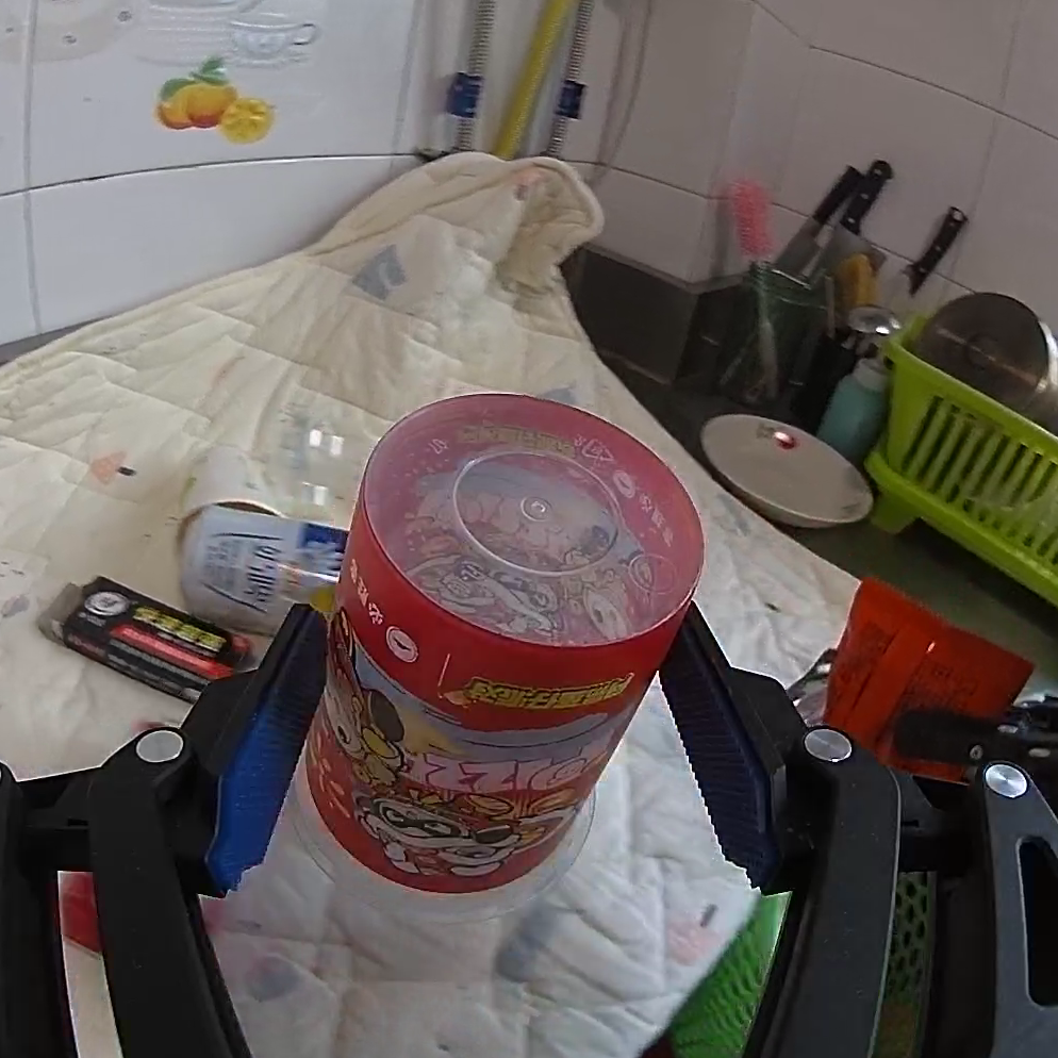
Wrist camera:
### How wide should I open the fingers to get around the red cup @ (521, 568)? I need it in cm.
5.2 centimetres, roughly.

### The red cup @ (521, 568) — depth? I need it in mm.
Around 95 millimetres.

